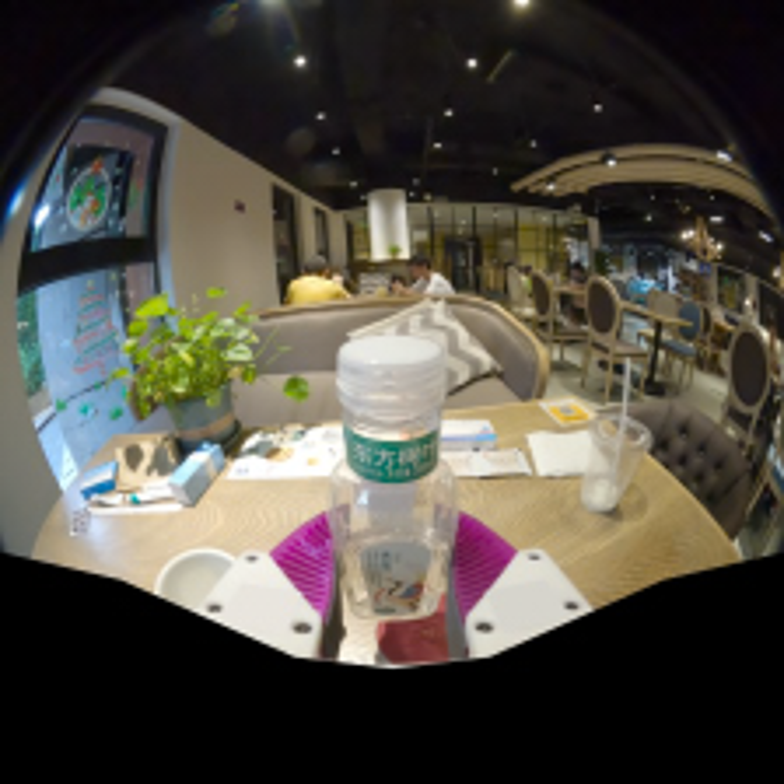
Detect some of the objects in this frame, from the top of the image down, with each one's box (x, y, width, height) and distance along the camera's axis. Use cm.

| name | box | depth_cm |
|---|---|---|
| white cylindrical lamp | [368, 189, 42, 73] | 450.0 |
| round back chair | [508, 266, 20, 42] | 349.4 |
| round back chair | [532, 270, 21, 48] | 248.2 |
| round back chair | [584, 276, 39, 67] | 186.7 |
| potted green plant | [108, 294, 200, 158] | 38.6 |
| grey sofa | [234, 298, 316, 129] | 141.3 |
| zigzag patterned pillow | [346, 301, 154, 91] | 120.5 |
| yellow card | [539, 399, 56, 25] | 55.2 |
| clear plastic cup | [581, 413, 70, 98] | 27.1 |
| white paper sheet | [228, 427, 115, 53] | 47.9 |
| white paper sheet | [528, 430, 64, 46] | 42.4 |
| blue tissue pack | [168, 444, 56, 64] | 38.3 |
| white paper sheet | [441, 448, 91, 32] | 43.2 |
| white bowl | [154, 550, 80, 59] | 16.9 |

